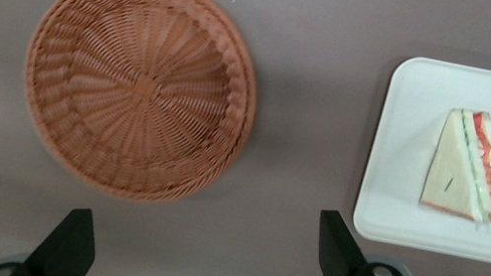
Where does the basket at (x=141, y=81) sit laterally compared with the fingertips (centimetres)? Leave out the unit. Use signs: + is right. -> -11.7
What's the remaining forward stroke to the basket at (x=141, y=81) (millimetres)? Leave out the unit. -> 367
